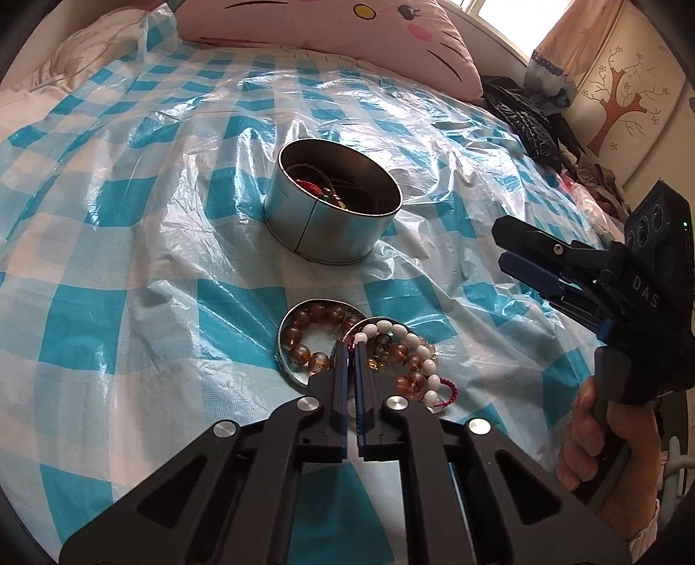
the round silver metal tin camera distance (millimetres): 169
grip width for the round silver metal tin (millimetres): 86
